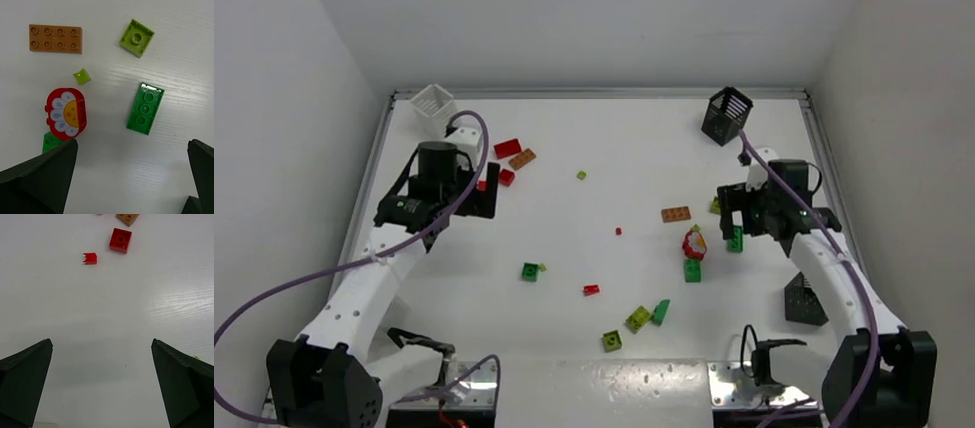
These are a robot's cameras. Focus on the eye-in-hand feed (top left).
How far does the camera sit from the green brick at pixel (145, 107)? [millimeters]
Roughly 258 millimeters.
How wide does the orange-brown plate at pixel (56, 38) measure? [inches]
About 1.3 inches, judging by the image.
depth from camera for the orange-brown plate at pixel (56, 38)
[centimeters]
I'd say 23.8 centimeters.
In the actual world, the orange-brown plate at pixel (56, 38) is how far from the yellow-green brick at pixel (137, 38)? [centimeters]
About 10.0 centimeters apart.
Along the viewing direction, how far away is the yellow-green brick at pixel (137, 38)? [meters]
The depth is 0.238 meters.
